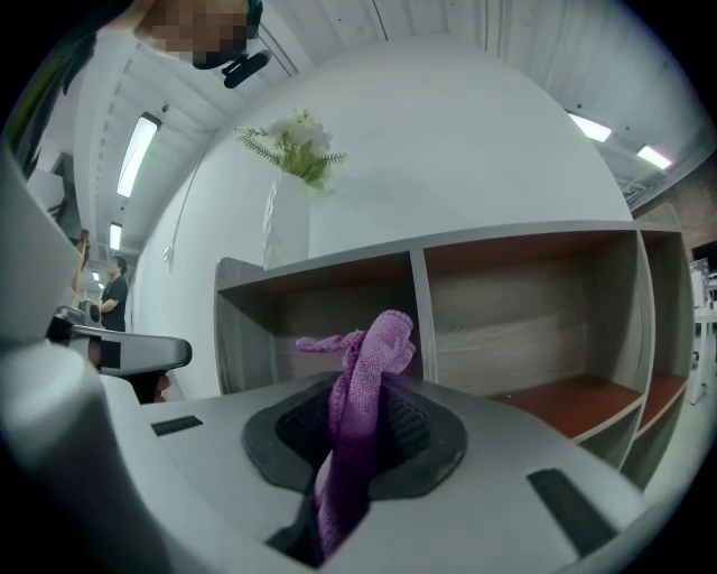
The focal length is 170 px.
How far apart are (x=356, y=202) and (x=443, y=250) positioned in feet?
0.775

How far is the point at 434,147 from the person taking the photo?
0.920 ft

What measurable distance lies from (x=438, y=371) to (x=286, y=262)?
0.270 metres

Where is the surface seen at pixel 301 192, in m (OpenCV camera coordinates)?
(-0.092, -0.151, 0.242)

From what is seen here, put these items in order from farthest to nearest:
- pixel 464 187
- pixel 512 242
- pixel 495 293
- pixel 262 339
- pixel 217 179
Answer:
pixel 217 179 → pixel 262 339 → pixel 464 187 → pixel 495 293 → pixel 512 242

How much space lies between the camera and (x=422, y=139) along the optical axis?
290 mm

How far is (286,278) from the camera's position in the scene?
196 millimetres

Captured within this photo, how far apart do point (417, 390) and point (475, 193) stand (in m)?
0.330

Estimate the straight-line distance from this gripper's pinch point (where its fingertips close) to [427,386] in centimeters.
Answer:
5.1

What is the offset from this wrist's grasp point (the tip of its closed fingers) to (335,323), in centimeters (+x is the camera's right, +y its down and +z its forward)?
(-3.6, 1.2, 19.0)

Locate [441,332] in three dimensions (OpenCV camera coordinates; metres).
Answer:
(0.123, 0.068, 0.234)

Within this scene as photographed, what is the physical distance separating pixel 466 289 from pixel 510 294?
0.073 metres

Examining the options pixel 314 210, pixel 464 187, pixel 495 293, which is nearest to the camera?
pixel 495 293

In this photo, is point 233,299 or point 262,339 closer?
point 233,299

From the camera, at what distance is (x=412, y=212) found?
27.8 cm

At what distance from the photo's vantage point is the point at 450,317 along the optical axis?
9.18 inches

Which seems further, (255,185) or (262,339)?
(255,185)

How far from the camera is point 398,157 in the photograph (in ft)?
0.991

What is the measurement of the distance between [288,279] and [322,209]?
210 millimetres

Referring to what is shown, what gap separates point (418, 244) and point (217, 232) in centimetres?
68.6

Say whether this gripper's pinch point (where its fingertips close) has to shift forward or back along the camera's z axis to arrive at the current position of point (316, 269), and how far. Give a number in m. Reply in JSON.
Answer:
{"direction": "forward", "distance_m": 0.066}

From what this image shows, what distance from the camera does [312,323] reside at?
0.312 metres

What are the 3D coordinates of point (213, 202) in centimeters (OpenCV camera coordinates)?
(-64.4, -37.2, 56.0)

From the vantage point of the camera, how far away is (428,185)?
10.82 inches

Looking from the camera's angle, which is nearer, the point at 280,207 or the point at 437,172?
the point at 280,207

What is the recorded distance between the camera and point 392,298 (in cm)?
27.0

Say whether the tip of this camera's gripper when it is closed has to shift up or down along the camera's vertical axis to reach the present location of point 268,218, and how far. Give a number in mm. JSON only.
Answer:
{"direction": "up", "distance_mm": 153}
